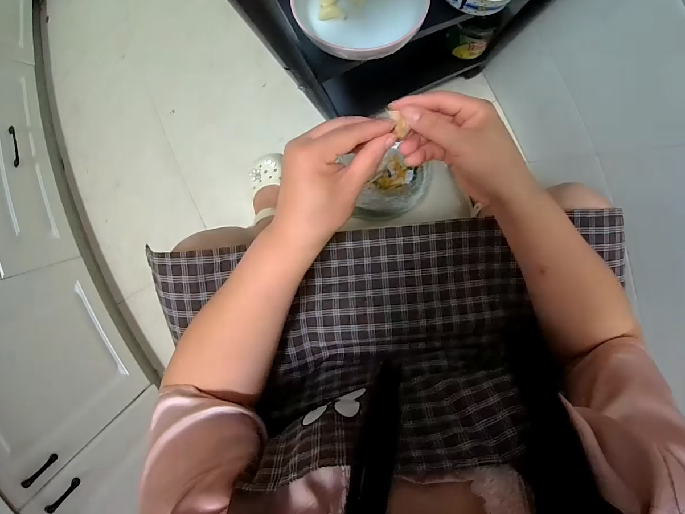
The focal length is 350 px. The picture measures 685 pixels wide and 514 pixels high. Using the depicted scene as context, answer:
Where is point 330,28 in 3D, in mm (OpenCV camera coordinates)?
(-15, -233, 304)

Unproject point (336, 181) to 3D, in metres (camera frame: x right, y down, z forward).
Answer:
(-0.005, -0.059, 0.273)

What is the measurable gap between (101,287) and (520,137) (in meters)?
1.20

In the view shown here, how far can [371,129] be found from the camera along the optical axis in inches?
10.61

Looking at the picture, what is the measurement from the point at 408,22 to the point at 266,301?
311 mm

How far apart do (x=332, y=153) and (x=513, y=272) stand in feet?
0.83

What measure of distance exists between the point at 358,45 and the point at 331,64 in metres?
0.03

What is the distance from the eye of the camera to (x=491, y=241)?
36.7 cm

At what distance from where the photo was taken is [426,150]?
301mm

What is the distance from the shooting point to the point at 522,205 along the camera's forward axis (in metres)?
0.25

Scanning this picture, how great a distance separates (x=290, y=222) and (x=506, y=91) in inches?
25.04

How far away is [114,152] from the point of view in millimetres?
834

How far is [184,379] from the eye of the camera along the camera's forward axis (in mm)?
305

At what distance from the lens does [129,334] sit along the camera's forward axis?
0.89 metres

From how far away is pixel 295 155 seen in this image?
260 millimetres

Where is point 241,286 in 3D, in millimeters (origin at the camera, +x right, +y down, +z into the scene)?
(-89, 27, 299)

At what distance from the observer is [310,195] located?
0.27m
